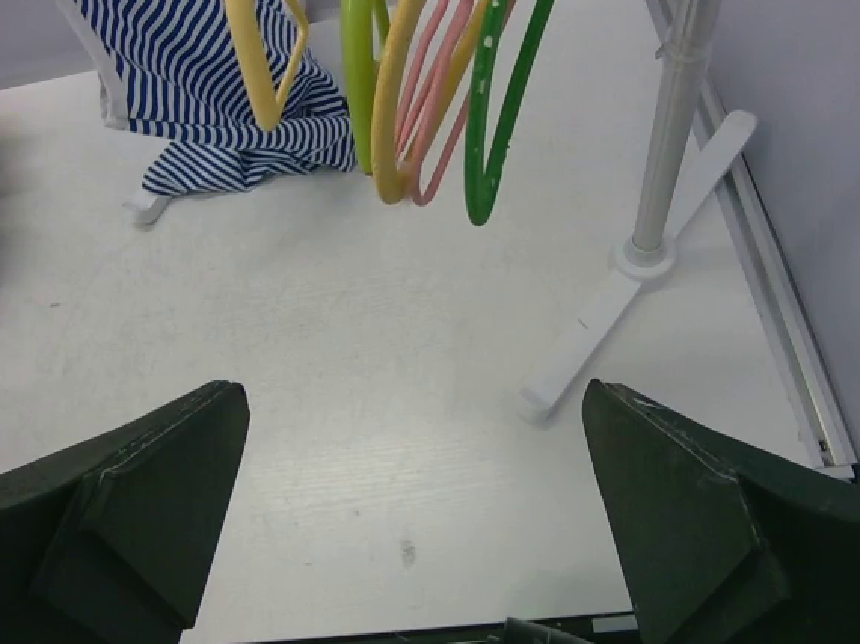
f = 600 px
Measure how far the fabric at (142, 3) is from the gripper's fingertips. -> roughly 43.6 centimeters
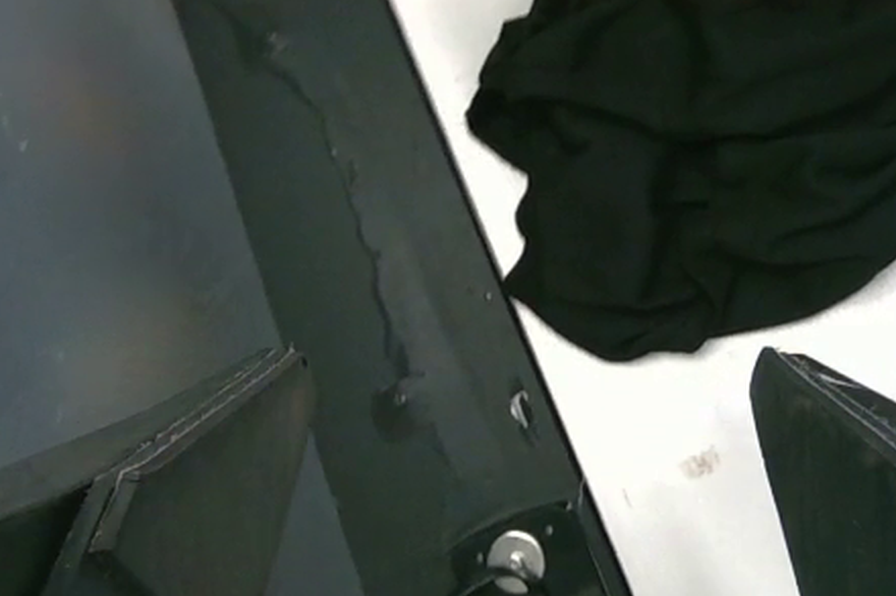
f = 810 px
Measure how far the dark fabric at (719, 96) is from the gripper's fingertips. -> roughly 26.8 centimeters
